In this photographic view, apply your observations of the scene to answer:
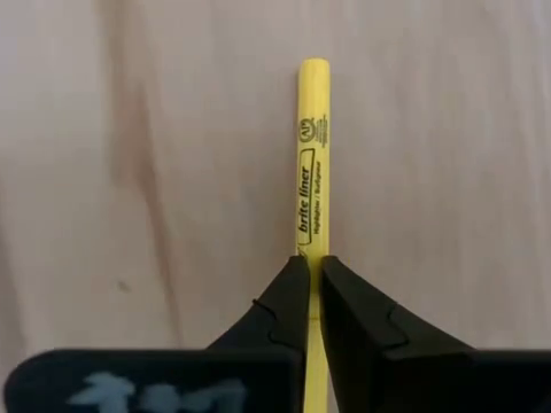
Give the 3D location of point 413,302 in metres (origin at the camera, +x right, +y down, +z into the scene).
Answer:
(0.046, 0.032, 0.122)

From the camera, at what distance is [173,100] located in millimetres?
111

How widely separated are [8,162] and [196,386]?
0.11 metres

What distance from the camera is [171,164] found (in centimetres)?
11.3

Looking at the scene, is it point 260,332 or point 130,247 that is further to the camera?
point 130,247

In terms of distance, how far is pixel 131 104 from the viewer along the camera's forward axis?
110 mm

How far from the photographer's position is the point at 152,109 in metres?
0.11

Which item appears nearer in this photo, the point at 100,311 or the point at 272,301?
the point at 272,301

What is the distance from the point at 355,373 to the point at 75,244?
0.297ft

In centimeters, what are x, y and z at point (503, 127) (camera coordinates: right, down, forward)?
(7.4, -2.5, 11.8)

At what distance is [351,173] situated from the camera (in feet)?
0.38

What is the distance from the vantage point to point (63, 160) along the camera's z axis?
0.11m

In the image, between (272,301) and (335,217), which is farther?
(335,217)

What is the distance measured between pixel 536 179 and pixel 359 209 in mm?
60

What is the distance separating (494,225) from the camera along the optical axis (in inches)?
4.78

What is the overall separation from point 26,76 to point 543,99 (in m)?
0.16

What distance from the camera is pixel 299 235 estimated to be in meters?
0.11

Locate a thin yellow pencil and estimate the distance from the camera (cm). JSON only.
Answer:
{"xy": [311, 188], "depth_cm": 10.4}
